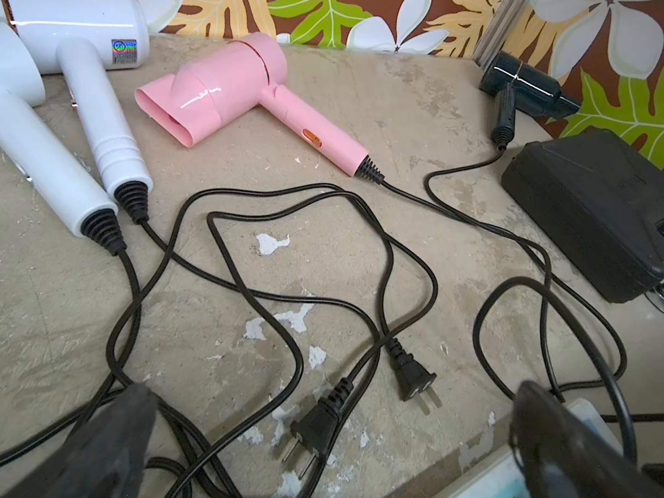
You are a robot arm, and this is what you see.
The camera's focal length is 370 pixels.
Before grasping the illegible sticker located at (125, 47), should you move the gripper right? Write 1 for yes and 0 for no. 0
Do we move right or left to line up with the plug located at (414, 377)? right
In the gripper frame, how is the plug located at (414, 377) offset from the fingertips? right by 57 millimeters / down by 142 millimeters / forward by 121 millimeters
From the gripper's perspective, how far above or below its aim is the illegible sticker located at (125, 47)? up by 49 millimeters
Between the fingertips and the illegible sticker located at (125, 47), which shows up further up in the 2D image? the illegible sticker located at (125, 47)
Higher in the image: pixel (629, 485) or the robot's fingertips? the robot's fingertips
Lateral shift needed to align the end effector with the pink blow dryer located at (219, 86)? left by 113 millimeters
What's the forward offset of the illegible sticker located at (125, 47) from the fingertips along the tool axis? 335 millimeters
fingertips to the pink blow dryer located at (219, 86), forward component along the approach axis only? 296 millimeters
